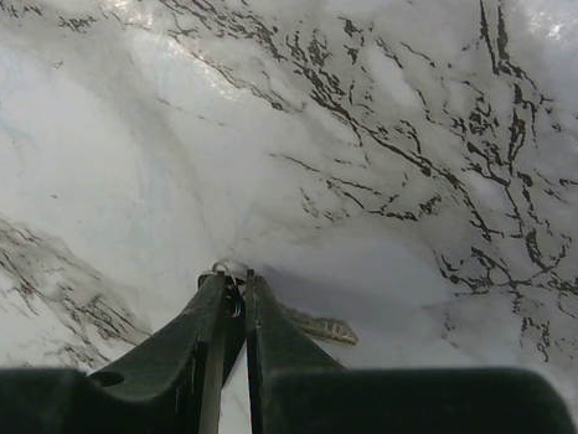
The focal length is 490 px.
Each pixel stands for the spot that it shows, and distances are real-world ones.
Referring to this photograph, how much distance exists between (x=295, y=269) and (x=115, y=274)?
67 millimetres

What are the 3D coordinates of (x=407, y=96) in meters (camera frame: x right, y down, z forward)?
(0.028, -0.029, 0.118)

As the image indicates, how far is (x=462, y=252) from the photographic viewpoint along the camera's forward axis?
13.1 cm

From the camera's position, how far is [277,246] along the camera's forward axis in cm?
14.6

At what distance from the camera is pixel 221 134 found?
13.6 cm

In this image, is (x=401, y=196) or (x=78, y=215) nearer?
(x=401, y=196)

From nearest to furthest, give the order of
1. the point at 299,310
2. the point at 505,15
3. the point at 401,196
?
the point at 505,15, the point at 401,196, the point at 299,310

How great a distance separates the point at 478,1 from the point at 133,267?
12.8 centimetres

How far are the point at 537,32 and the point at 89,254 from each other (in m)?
0.148

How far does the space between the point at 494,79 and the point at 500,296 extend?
57mm

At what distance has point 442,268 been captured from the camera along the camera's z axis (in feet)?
0.439

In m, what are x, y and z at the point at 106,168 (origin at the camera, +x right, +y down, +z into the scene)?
(-0.058, -0.016, 0.151)

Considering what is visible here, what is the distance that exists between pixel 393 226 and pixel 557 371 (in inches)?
2.38

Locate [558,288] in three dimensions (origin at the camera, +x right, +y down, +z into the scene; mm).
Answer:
(68, 18, 127)

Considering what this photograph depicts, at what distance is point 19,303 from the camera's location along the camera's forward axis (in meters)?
0.191

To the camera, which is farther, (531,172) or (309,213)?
(309,213)

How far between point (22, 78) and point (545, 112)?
0.146 m

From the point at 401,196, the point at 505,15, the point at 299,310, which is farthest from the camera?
the point at 299,310

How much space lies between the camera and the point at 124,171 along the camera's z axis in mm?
150

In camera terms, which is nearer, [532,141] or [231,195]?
[532,141]

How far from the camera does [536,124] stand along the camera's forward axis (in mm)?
113

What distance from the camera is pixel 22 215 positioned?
0.171m

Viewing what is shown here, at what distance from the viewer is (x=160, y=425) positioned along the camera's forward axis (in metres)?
0.058
